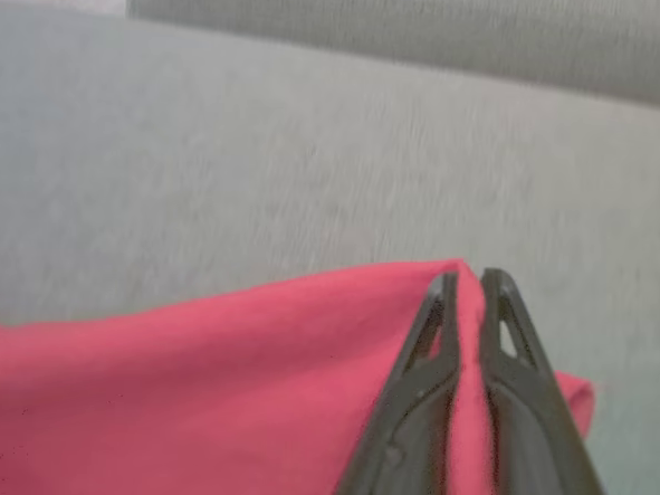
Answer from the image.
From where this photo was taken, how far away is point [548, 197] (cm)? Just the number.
20.9

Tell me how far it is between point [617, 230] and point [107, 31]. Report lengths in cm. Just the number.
25.6

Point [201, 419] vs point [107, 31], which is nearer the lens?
point [201, 419]

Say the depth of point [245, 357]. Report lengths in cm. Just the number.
14.2

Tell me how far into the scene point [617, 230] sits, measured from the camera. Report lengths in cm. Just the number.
19.6

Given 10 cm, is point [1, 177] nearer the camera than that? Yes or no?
no

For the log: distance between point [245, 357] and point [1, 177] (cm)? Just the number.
14.0

